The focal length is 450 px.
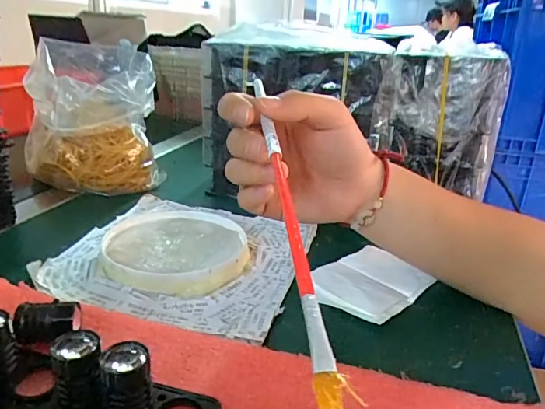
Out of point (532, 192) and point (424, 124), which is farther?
point (532, 192)

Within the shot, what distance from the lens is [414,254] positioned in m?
0.33

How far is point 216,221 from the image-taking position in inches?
16.86

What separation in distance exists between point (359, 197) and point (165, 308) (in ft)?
0.52

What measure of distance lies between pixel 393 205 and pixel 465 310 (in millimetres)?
105

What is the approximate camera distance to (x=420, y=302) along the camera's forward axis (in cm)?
34.5

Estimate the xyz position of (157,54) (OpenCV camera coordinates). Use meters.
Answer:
(-0.228, -0.299, 0.891)

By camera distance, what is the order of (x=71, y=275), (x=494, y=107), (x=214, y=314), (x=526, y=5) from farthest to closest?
(x=526, y=5)
(x=494, y=107)
(x=71, y=275)
(x=214, y=314)

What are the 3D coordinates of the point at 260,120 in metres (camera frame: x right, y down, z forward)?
(-0.007, -0.047, 0.254)

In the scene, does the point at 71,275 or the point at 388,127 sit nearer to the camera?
the point at 71,275

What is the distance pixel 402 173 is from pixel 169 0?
8.453 feet

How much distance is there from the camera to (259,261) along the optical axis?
0.39 metres

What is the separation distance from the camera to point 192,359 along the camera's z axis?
0.26 metres

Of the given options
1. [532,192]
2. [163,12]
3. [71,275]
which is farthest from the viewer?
[163,12]

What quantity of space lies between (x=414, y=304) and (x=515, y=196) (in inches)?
23.00

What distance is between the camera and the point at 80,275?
35.3 centimetres

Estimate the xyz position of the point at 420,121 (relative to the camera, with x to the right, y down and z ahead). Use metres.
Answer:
(0.145, -0.081, 0.440)

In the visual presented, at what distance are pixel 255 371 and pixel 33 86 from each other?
0.40 metres

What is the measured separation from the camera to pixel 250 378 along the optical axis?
25.3cm

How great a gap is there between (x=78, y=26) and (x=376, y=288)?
81.3 centimetres

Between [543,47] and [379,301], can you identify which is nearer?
[379,301]

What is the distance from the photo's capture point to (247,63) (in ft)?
1.53

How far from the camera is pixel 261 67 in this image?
1.524 ft
